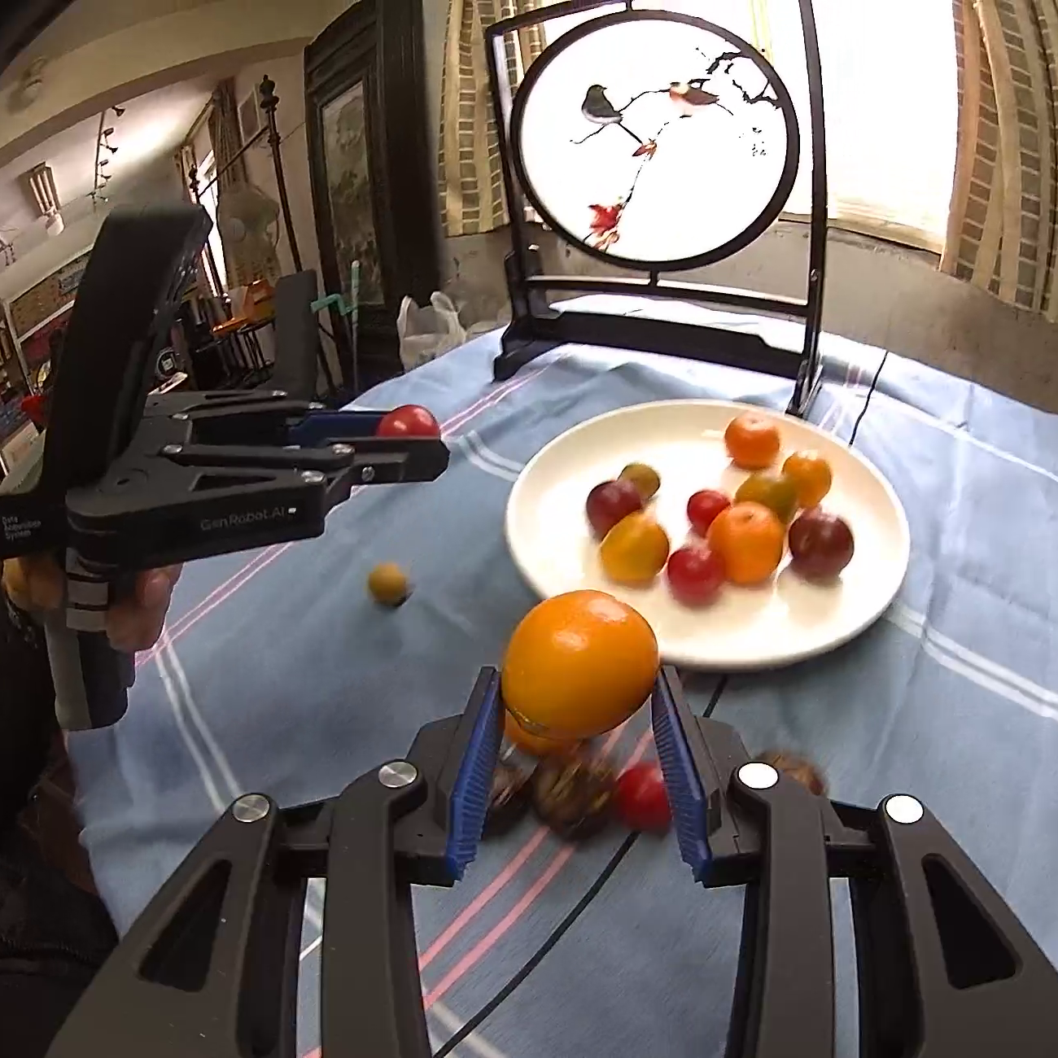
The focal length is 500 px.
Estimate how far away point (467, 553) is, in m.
0.329
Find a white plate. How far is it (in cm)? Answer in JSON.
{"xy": [781, 622], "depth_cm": 25.6}
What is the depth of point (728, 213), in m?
0.378
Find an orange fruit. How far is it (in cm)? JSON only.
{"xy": [578, 666], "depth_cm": 10.6}
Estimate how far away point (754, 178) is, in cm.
34.4
